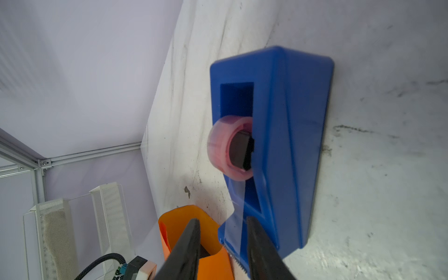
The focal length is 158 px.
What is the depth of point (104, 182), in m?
0.752
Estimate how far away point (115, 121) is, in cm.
57.4
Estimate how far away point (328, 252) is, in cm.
13.3
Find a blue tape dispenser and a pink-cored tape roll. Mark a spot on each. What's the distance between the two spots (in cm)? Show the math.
Blue tape dispenser: at (290, 121), depth ≈ 8.8 cm
Pink-cored tape roll: at (230, 150), depth ≈ 10.1 cm
Difference in the image plane ≈ 3.6 cm
Depth difference = 10.1 - 8.8 = 1.3 cm
Total distance = √(difference in the image plane² + depth difference²) = √(3.6² + 1.3²) = 3.8 cm
